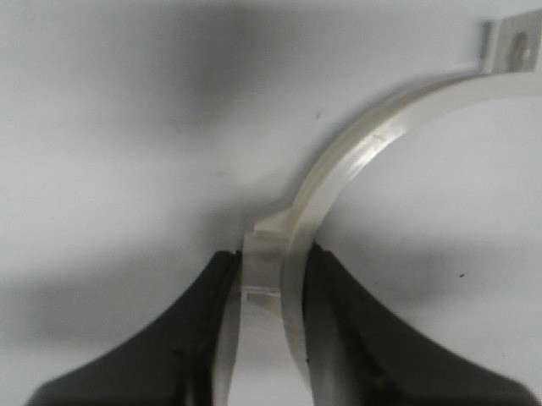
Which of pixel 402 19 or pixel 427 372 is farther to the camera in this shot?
pixel 402 19

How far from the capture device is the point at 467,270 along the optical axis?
14.8cm

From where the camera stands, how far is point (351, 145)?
11.5 cm

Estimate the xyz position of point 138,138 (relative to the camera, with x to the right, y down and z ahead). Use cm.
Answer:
(-3.7, -1.3, 11.6)

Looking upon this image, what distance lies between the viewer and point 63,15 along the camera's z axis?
0.10 metres

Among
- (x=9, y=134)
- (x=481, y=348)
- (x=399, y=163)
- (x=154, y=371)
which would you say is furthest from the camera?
(x=481, y=348)

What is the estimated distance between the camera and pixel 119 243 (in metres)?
0.12

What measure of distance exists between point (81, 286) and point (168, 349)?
0.07 meters

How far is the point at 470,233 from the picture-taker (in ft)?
0.47

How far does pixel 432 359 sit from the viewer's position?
69mm

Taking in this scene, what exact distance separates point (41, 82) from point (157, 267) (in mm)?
60

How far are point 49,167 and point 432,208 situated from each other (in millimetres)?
117

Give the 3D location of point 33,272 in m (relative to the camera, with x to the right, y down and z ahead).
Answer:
(-0.067, 0.025, 0.119)

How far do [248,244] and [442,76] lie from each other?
78 mm

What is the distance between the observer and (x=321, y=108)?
0.12 m

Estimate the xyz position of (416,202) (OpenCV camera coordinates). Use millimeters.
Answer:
(48, 6, 137)

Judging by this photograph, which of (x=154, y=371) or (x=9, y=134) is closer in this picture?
(x=154, y=371)

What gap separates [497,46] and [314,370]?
4.27 inches

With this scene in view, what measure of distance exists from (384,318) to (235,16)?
84 millimetres

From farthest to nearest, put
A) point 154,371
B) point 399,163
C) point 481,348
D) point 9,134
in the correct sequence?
1. point 481,348
2. point 399,163
3. point 9,134
4. point 154,371

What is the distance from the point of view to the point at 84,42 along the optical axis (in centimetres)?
10.7

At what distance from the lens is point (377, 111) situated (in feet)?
0.40

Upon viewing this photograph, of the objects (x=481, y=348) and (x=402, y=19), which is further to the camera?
(x=481, y=348)
